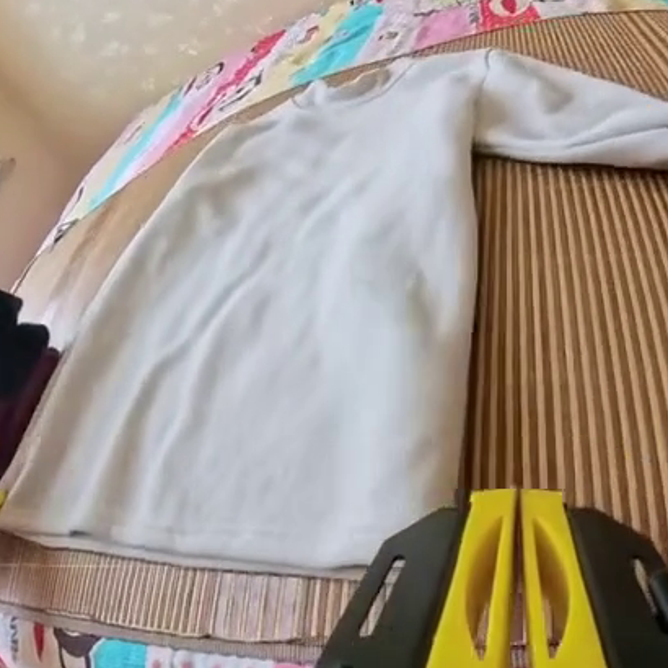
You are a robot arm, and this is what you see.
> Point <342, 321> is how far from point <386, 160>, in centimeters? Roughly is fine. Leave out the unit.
18
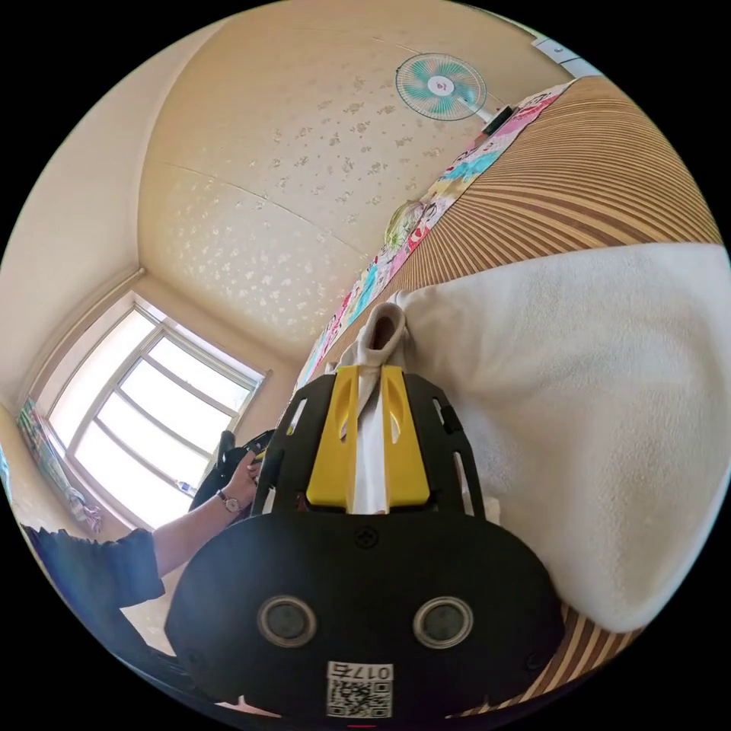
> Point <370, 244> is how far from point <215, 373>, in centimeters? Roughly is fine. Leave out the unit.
189
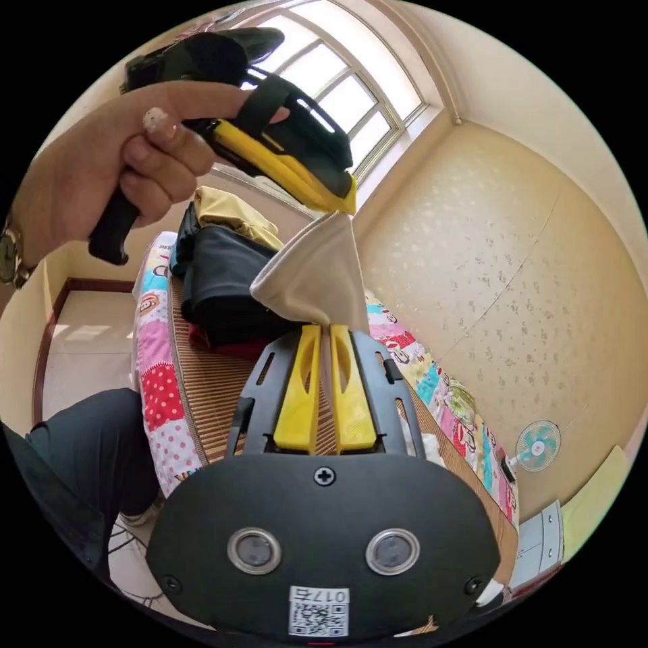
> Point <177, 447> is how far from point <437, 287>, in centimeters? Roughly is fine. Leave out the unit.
178
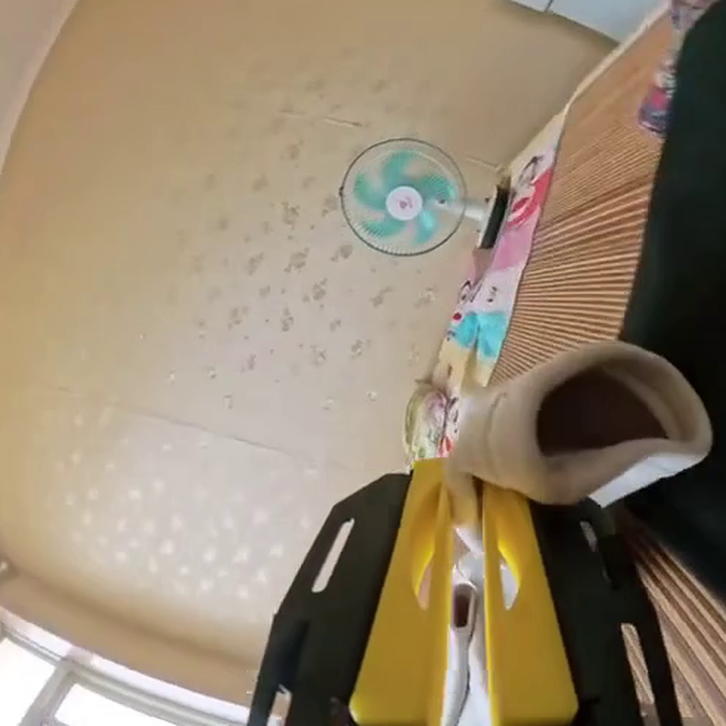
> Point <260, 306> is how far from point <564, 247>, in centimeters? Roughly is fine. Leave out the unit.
128
